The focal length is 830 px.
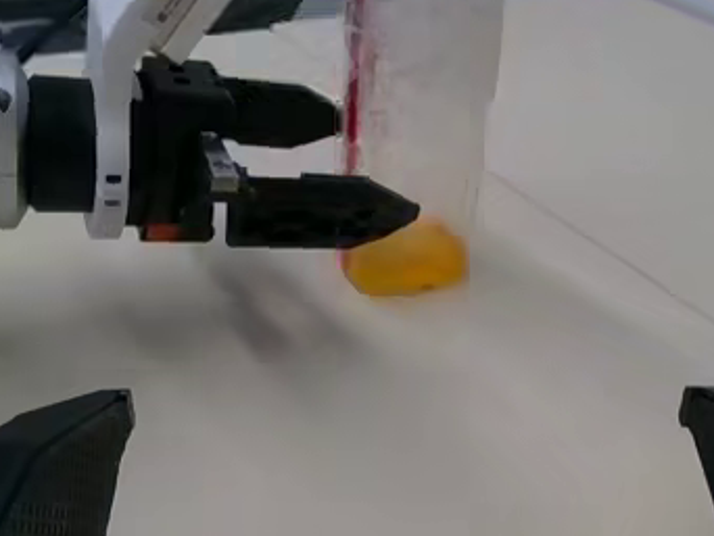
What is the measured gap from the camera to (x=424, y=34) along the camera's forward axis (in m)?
0.317

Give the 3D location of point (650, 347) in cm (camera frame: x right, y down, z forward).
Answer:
(12.9, 3.5, 36.0)

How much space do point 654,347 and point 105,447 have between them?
314mm

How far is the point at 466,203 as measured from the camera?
36.5 centimetres

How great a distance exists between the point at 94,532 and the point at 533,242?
0.366 meters

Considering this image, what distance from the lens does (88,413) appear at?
87 mm

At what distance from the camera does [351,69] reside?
1.108 feet

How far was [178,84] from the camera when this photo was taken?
0.957ft

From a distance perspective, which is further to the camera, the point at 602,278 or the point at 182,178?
the point at 602,278

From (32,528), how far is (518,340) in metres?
0.309

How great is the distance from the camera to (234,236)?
301 millimetres

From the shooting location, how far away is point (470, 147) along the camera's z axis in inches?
13.76

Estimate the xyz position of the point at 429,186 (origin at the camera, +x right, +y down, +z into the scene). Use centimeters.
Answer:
(3.1, -3.4, 35.0)

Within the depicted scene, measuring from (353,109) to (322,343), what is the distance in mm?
99

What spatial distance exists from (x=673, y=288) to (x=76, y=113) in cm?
28.2

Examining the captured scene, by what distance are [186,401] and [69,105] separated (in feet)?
0.386

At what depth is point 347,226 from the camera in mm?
317

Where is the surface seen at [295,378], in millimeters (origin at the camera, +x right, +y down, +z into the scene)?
(-25, 45, 330)

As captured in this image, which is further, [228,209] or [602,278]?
[602,278]

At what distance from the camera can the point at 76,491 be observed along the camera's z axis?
80mm
